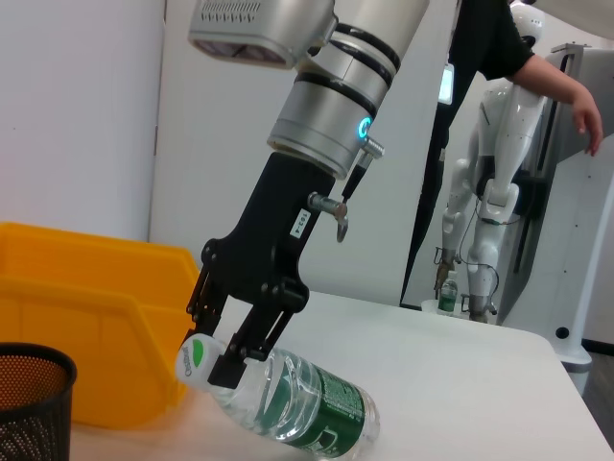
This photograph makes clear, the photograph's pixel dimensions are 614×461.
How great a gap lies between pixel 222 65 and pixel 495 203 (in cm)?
121.0

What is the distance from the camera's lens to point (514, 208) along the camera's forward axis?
197.3 cm

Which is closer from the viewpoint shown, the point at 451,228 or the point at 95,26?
the point at 95,26

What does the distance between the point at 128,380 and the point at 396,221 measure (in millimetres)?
496

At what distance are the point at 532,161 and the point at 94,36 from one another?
1.624 m

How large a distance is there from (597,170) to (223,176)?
147.4 cm

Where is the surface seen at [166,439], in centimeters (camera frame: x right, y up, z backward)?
(-10.6, -16.3, -46.5)

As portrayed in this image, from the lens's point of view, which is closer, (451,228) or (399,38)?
(399,38)

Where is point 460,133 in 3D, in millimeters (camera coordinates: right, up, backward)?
(698, 434, -2572)

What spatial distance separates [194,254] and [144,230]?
0.275 ft

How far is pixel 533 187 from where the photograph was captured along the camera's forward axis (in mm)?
1946

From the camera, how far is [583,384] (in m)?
2.039

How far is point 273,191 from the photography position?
1.185 ft

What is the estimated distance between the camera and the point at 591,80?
184.7 cm

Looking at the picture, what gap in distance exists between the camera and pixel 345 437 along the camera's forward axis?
1.385 ft

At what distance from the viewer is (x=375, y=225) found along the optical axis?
2.783ft

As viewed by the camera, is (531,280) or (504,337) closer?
(504,337)

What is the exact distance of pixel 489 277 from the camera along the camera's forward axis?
184.0 cm

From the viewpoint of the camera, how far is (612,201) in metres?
1.933

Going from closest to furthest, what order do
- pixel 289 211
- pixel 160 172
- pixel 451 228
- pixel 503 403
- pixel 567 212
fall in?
pixel 289 211, pixel 503 403, pixel 160 172, pixel 567 212, pixel 451 228

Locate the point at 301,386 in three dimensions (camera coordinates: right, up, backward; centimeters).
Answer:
(0.1, -10.4, -39.7)

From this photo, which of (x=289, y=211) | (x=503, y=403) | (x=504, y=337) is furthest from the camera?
(x=504, y=337)

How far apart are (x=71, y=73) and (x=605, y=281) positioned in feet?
8.688
